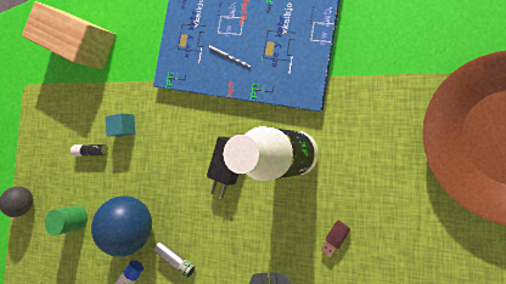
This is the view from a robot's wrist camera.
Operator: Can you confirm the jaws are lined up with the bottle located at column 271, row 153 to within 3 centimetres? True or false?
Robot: true
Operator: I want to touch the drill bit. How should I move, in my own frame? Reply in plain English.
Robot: To get to the drill bit: 2.5 centimetres left, 6.6 centimetres up and 35.4 centimetres forward.
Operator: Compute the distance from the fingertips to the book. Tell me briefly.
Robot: 36.2 centimetres from the fingertips.
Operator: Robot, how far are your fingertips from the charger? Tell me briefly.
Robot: Looks like 32.3 centimetres.
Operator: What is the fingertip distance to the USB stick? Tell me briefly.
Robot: 29.6 centimetres from the fingertips.
